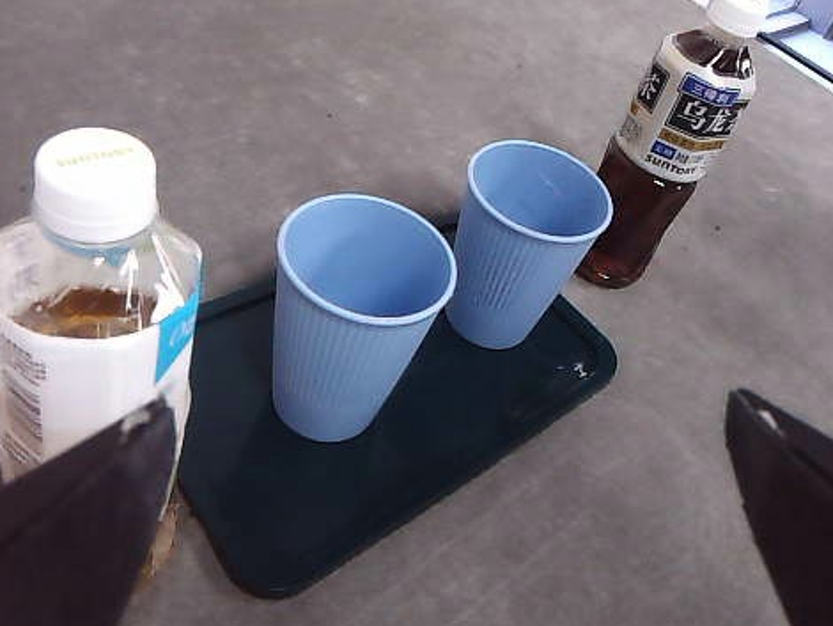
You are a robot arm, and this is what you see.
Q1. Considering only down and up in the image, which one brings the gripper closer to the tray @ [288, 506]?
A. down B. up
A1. A

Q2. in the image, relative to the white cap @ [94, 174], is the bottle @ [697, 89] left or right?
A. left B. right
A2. B

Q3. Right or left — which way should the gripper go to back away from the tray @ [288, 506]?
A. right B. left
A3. A

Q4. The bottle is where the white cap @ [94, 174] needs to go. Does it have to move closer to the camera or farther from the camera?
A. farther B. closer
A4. A

